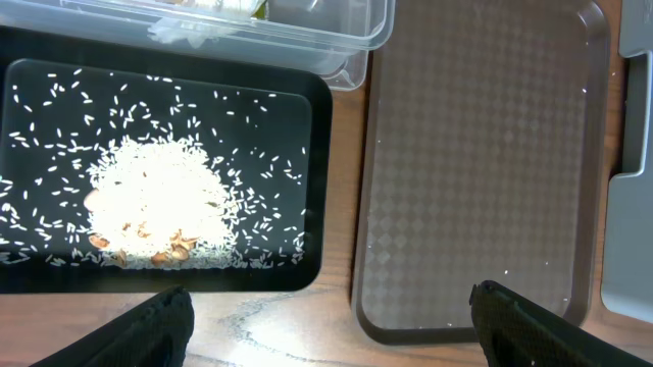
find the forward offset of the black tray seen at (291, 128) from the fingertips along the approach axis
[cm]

around 23.6 centimeters

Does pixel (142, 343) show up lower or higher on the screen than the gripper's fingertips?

lower

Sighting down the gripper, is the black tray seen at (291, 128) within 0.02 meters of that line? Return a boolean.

false

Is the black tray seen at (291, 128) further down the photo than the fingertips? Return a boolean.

false

